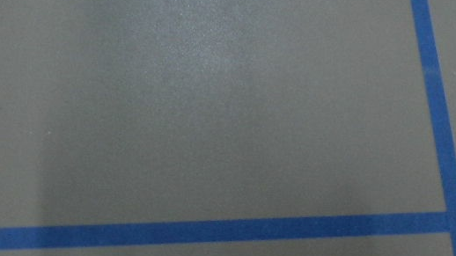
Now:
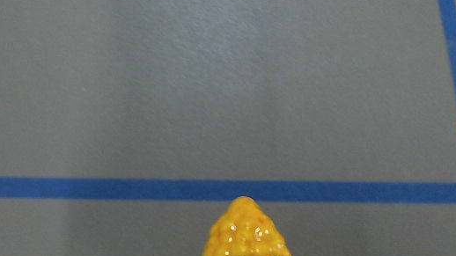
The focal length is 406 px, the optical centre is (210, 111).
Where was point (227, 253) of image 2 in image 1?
out of view
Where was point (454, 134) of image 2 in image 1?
[429, 163]
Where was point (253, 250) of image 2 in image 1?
out of view
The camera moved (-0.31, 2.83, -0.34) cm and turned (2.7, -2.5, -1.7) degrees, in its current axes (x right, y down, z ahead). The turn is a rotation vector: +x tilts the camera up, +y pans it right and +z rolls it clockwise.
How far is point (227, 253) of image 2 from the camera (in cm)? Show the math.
Match in image 1: out of view, so can't triangulate
Depth by eye: about 14.3 cm
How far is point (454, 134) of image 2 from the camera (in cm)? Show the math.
Match in image 1: (429, 163)
Lens distortion: small
With the camera's turn undone = (429, 163) rotated by (-2.7, 2.5, 1.7) degrees = (452, 191)
Disparity in y = 191 - 134 = 57 px
Pixels from centre = 191 - 111 = 80 px
Depth = (focal length * move down - pixels from centre * move ahead) / disparity = (406 * 2.83 - 80 * (-0.34)) / 57 = (1148.98 - (-27.2)) / 57 = 1176.18 / 57 = 20.6 cm
